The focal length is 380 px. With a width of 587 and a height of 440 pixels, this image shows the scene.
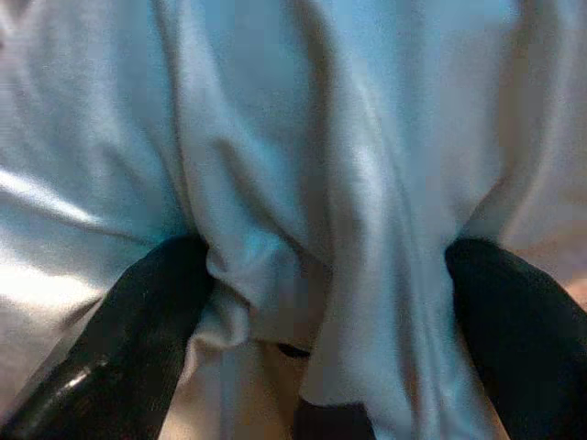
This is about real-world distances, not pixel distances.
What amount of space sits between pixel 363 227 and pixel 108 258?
0.194 ft

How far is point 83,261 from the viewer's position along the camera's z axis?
0.280 ft

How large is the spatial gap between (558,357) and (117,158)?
0.089 meters

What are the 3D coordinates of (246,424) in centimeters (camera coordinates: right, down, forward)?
(-1.3, 5.4, 9.7)

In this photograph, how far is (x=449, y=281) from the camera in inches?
3.32

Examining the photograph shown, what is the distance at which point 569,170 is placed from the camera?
7.9 centimetres

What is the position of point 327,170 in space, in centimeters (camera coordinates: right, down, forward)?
(0.6, -0.9, 6.9)

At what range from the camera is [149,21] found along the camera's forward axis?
0.217 ft

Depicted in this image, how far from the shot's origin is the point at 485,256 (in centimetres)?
8.3

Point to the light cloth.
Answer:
(304, 182)

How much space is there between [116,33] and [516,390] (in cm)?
10.0

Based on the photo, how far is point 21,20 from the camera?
0.068 meters

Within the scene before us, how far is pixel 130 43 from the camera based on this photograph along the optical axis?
0.224 ft

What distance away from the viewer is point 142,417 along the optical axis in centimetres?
6.6
